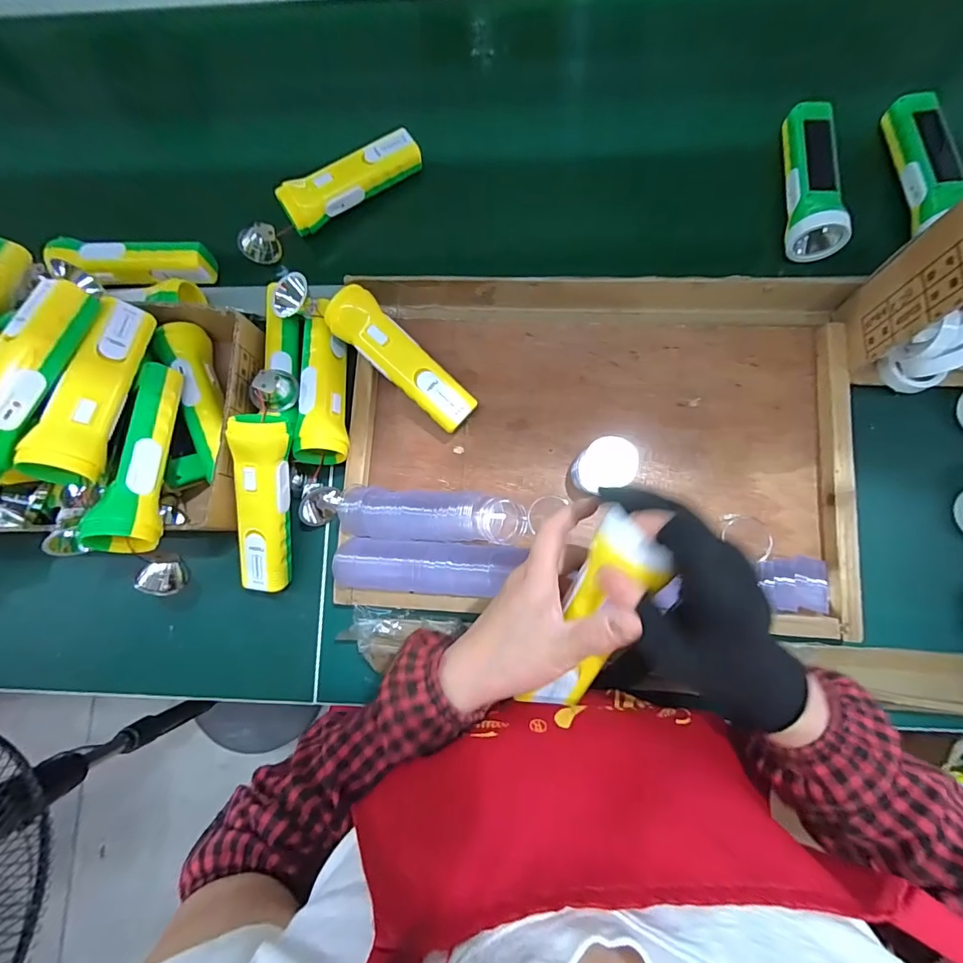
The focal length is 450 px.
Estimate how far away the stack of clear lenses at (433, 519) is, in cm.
43.0
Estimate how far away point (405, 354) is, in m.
0.416
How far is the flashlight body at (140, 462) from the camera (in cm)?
37.3
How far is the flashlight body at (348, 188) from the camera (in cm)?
49.7
